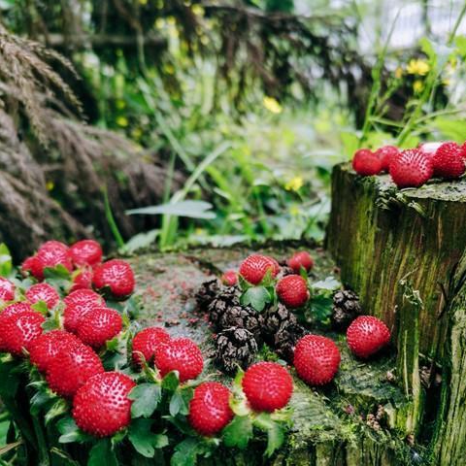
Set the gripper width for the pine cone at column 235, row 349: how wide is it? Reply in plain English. I'd say 1.3 cm.
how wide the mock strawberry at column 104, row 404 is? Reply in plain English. That'd be about 1.6 cm.
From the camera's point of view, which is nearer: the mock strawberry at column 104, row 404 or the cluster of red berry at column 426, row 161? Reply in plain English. Looks like the mock strawberry.
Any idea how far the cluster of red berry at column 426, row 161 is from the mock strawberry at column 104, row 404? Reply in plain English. About 12.2 cm, straight-line.
